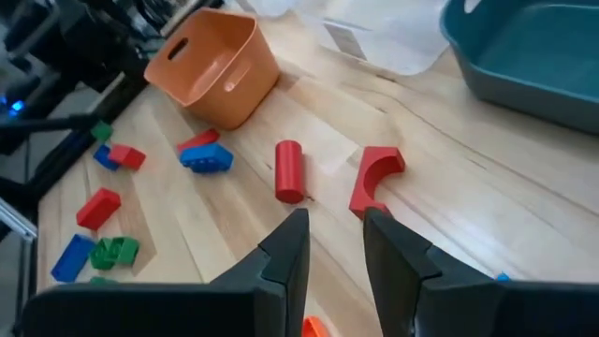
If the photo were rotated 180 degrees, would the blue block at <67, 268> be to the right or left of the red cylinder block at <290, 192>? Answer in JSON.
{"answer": "right"}
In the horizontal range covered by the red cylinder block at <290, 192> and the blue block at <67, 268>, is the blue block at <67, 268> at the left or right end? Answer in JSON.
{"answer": "left"}
